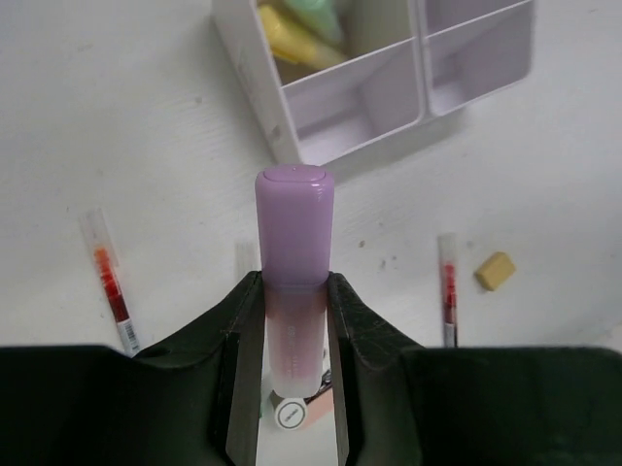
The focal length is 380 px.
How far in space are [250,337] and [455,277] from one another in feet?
0.955

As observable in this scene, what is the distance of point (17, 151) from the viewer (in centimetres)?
25.7

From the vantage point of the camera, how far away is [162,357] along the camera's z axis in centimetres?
6.7

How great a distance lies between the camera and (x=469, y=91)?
0.332m

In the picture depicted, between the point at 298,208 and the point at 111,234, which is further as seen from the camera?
the point at 111,234

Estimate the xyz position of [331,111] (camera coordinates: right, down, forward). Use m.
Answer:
(0.015, -0.104, 0.309)

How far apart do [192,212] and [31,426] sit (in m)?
0.269

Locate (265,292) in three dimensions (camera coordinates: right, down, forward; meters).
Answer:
(-0.017, 0.019, 0.136)

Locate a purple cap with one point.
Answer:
(293, 222)

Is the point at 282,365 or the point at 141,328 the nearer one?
the point at 282,365

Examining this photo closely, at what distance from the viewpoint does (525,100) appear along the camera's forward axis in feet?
1.191

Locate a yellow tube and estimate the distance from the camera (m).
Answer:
[292,43], 0.214 m

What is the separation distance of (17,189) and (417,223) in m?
0.306

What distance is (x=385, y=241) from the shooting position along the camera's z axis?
1.084ft

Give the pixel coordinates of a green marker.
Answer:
[327,13]

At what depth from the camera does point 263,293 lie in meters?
0.129

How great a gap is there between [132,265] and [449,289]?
267 mm

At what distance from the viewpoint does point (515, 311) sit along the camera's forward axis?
1.211 ft

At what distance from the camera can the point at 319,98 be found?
10.64 inches

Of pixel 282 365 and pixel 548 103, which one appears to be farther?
pixel 548 103
